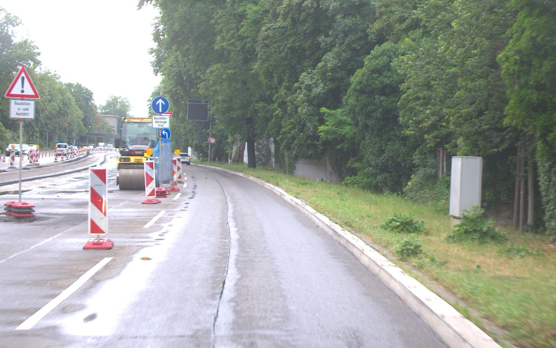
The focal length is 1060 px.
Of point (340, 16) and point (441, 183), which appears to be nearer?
point (441, 183)

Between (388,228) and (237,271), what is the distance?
18.0 feet

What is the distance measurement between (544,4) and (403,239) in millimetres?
4141

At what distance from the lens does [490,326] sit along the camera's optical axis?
8.52m

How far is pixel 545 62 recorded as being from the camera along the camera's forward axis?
15460 millimetres

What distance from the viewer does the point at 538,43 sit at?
50.5 ft

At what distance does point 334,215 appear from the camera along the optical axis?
75.3ft

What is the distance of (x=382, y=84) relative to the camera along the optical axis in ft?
111

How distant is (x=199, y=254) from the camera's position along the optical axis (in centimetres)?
1563

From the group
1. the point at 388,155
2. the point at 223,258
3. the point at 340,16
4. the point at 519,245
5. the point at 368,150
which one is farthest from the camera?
the point at 340,16

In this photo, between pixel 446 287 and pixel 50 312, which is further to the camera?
pixel 446 287

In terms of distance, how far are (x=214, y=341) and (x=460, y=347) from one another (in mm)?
1969

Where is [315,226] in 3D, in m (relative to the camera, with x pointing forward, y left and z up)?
(21.56, -0.77, -1.06)

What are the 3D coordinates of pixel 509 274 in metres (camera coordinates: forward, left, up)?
(12.08, -2.65, -1.14)

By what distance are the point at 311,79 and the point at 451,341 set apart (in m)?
37.8

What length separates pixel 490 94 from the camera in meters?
22.8

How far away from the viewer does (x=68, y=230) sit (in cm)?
1958

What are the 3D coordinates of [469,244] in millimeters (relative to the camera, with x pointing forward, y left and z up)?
(15965, -2888, -1060)

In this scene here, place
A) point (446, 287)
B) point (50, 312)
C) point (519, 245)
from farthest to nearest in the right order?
point (519, 245) > point (446, 287) > point (50, 312)

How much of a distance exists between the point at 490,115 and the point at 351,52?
68.5ft

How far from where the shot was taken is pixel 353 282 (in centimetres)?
1276

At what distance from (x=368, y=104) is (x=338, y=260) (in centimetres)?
2008

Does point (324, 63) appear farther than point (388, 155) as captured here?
Yes
